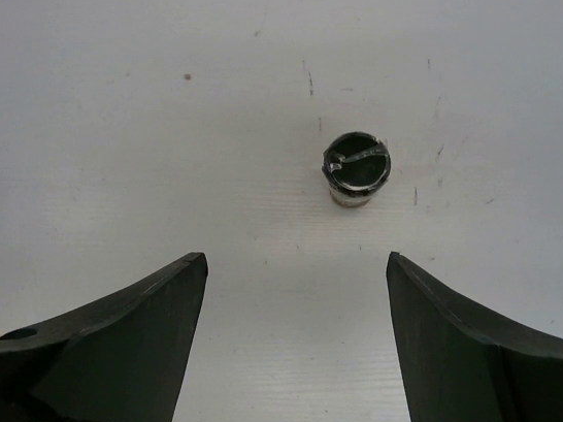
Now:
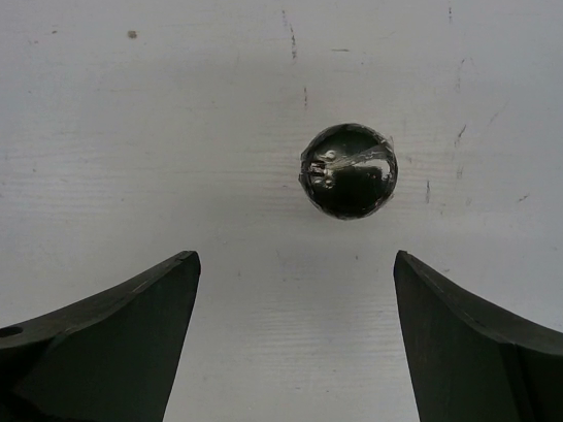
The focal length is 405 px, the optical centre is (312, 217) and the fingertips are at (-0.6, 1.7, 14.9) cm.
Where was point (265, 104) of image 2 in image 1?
[288, 129]
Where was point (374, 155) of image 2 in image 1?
[375, 152]
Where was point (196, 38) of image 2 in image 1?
[236, 80]
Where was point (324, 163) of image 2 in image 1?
[339, 159]
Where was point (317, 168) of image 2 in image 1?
[334, 162]
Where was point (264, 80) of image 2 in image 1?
[288, 111]
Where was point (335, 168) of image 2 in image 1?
[347, 162]
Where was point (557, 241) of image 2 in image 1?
[519, 236]
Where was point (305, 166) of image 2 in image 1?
[327, 160]
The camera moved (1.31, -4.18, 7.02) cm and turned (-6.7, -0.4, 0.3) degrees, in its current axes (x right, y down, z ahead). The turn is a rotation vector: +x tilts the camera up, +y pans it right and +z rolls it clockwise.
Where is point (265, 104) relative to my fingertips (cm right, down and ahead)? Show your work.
Same point in image 1: (288, 129)
Lens distortion: small
Corrected for the turn = (288, 129) rotated by (6.7, 0.4, -0.3) degrees = (289, 78)
Shift in y = 78 - 104 = -26 px
Pixels from centre = 78 - 217 = -139 px
Depth = (focal length * move down - pixels from centre * move ahead) / shift = (405 * (-4.18) - (-139) * 7.02) / (-26) = (-1692.9 - (-975.78)) / (-26) = -717.12 / (-26) = 27.6 cm
Right of the camera = (x - centre x) * depth / focal length = (265 - 312) * 27.6 / 405 = -3.2 cm
Down from the camera = (y - centre y) * depth / focal length = (104 - 217) * 27.6 / 405 = -7.7 cm
Offset = (right, down, depth) - fingertips = (-3.2, -7.7, 27.6) - (-0.6, 1.7, 14.9) = (-2.6, -9.4, 12.7) cm
Between the fingers? no
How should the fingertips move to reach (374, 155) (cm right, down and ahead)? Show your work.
Same point in image 1: (375, 152)
Lens distortion: small
Corrected for the turn = (375, 152) rotated by (6.7, 0.4, -0.3) degrees = (379, 102)
Shift in y = 102 - 155 = -53 px
Pixels from centre = 102 - 217 = -115 px
Depth = (focal length * move down - pixels from centre * move ahead) / shift = (405 * (-4.18) - (-115) * 7.02) / (-53) = (-1692.9 - (-807.3)) / (-53) = -885.6 / (-53) = 16.7 cm
Right of the camera = (x - centre x) * depth / focal length = (374 - 312) * 16.7 / 405 = 2.6 cm
Down from the camera = (y - centre y) * depth / focal length = (155 - 217) * 16.7 / 405 = -2.6 cm
Offset = (right, down, depth) - fingertips = (2.6, -2.6, 16.7) - (-0.6, 1.7, 14.9) = (3.2, -4.3, 1.8) cm
Between the fingers? no
